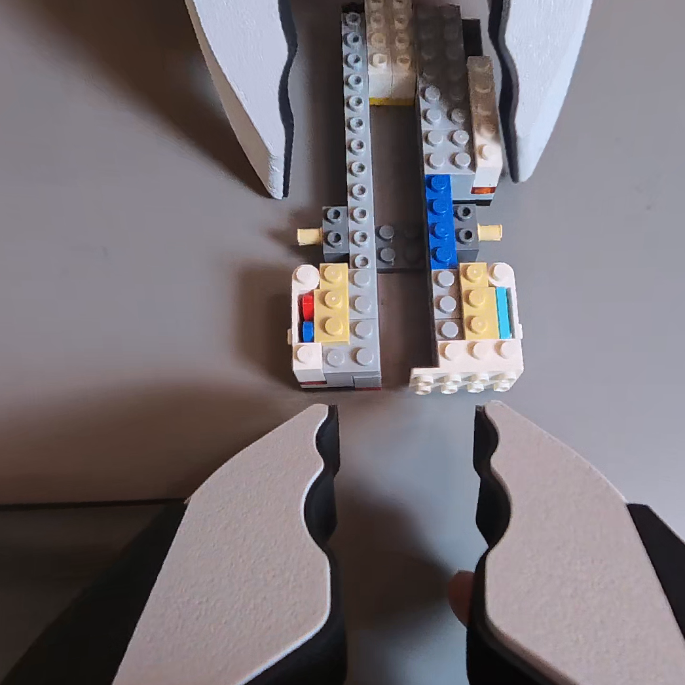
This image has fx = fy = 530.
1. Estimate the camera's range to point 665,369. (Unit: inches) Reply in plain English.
Point 665,369 sits about 6.4 in away.
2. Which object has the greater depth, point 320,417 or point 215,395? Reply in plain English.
I'd go with point 215,395.
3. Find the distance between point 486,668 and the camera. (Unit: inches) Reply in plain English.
Roughly 2.5 in.
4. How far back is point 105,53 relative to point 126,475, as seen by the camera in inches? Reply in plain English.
I'd say 2.3 in.
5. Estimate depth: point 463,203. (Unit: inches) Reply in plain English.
I'd say 7.4 in.
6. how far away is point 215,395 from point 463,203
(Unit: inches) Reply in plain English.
My estimate is 4.1 in.
